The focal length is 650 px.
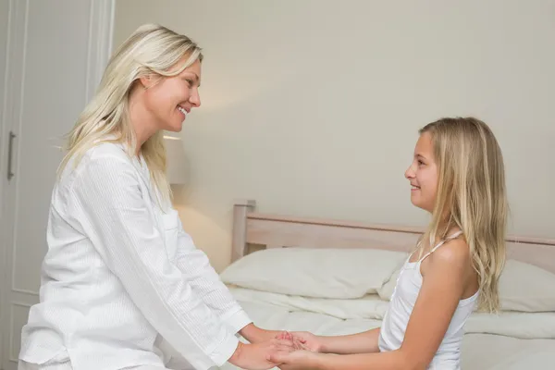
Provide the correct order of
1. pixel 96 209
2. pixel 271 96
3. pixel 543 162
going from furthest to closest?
pixel 271 96
pixel 543 162
pixel 96 209

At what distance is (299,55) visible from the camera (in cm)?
321

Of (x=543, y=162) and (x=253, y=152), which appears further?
(x=253, y=152)

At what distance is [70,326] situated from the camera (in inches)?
48.9

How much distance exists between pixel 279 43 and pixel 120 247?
2.19 meters

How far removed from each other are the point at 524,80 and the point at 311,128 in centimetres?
100

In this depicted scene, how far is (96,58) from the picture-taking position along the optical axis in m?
2.84

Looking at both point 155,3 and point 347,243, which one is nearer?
point 347,243

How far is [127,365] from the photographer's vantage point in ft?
4.09

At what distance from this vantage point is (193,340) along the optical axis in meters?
1.30

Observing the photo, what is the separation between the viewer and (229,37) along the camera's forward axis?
3391 mm

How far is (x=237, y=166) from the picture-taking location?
3334mm

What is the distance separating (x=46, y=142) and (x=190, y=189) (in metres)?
0.80

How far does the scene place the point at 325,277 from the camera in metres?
2.52

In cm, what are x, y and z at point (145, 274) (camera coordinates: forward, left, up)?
(126, 26, -17)

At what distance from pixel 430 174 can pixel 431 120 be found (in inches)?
63.0

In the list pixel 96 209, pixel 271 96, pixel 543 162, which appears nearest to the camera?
pixel 96 209

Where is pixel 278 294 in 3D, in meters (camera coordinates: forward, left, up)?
(2.57, -0.01, -0.44)

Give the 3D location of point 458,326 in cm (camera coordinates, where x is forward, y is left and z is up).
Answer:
(133, -37, -29)

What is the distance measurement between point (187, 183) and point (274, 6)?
103cm

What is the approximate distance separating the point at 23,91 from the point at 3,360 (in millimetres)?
1258

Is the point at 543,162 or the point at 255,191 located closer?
the point at 543,162

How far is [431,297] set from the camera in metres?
1.25
